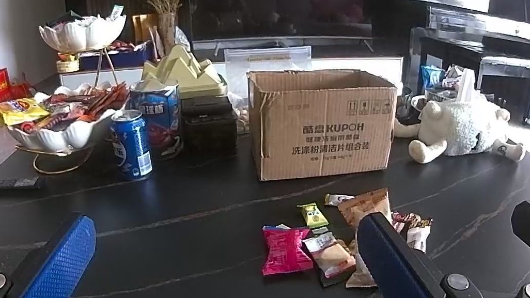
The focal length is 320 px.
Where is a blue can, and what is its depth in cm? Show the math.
Position in the image: (130, 142)
Endpoints: (113, 147), (148, 142)
Span in pixels = sqrt((148 - 113)^2 + (147 - 142)^2) = 35 px
Physical span ≈ 6.0 cm
Depth = focal length * physical span / span in pixels = 320 * 6.0 / 35 = 54.9 cm
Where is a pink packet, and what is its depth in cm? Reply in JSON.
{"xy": [285, 256], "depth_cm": 32.8}
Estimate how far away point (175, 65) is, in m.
0.677
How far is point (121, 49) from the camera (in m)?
1.604
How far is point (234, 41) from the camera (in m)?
1.843
